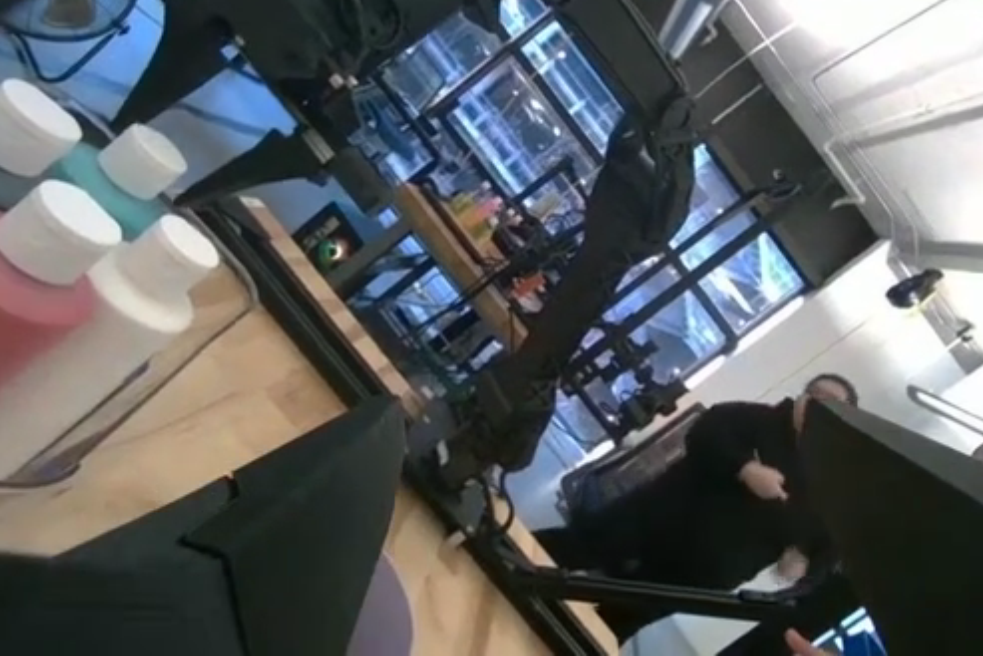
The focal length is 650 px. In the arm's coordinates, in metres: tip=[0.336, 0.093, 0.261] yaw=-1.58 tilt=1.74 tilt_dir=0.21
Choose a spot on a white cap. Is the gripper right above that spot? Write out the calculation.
White cap: at (20, 130)
Going straight down, the gripper lands: below the picture
Offset right in the picture ≈ -0.180 m
Offset up in the picture ≈ 0.115 m
Picture right, in the arm's axes = (cos(yaw), sin(yaw)) = (cos(-1.58), sin(-1.58)) = (-0.009, -1.000)
Picture up, in the arm's axes = (-sin(yaw), cos(yaw)) = (1.000, -0.009)
Move = offset right · picture right + offset up · picture up = -0.180 · (-0.009, -1.000) + 0.115 · (1.000, -0.009) = (0.117, 0.179) m
Target = tip + move = (0.336, 0.093) + (0.117, 0.179) = (0.453, 0.272) m
Length of the move = √(0.117² + 0.179²) = 0.214 m
Lined up (within 0.02 m)? 0.214 ≥ 0.02, so no
